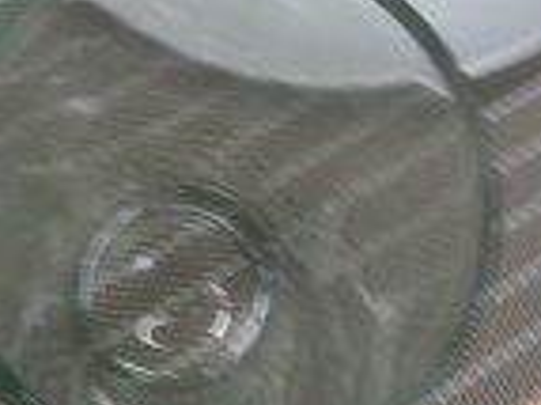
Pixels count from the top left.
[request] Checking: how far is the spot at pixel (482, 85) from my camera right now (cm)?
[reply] 21.6
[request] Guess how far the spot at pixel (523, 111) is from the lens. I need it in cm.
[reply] 21.7
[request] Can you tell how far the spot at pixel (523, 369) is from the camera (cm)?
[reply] 20.3
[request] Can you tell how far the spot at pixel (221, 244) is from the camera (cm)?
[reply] 19.3
